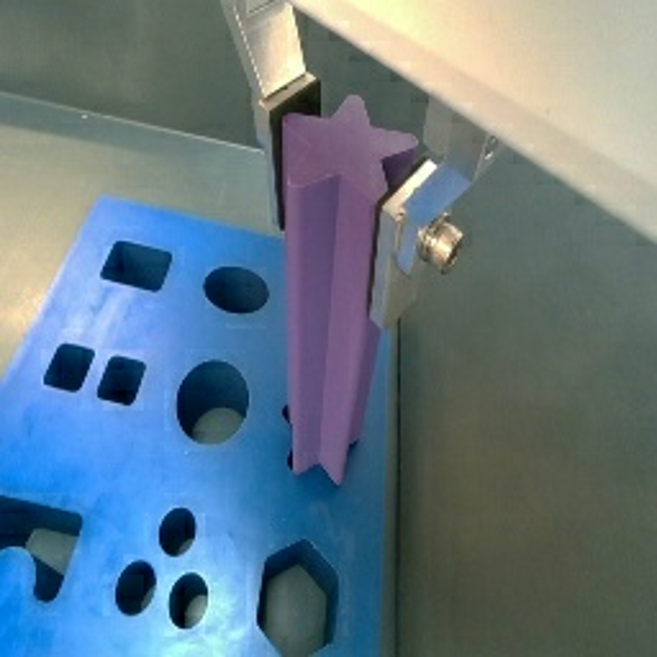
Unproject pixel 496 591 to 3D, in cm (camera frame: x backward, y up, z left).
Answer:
(-21.1, -10.5, -9.3)

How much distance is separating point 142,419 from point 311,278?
0.495ft

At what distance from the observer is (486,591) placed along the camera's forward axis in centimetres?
21.4

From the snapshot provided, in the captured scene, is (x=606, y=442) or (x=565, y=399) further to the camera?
(x=565, y=399)

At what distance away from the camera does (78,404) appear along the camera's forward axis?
0.761ft

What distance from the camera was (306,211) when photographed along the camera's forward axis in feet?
0.390

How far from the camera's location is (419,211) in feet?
0.343

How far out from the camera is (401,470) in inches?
11.20

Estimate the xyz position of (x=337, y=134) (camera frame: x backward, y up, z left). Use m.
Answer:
(-0.125, 0.045, -0.005)

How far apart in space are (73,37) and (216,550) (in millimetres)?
398

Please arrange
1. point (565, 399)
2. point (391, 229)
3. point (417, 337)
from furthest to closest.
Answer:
point (417, 337)
point (565, 399)
point (391, 229)

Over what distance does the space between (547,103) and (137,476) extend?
22.4 cm

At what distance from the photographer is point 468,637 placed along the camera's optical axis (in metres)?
0.211

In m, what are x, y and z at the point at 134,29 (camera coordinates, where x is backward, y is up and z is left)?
(-0.381, 0.215, 0.179)

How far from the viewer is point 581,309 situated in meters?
0.238

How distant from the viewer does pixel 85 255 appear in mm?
279

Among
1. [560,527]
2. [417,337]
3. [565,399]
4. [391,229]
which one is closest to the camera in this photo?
[391,229]

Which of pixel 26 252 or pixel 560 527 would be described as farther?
pixel 26 252

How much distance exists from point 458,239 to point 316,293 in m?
0.051

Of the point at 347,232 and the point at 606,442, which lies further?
the point at 606,442

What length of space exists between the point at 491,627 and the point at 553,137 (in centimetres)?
20.4

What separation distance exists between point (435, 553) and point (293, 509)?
0.091m

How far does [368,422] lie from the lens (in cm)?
25.0
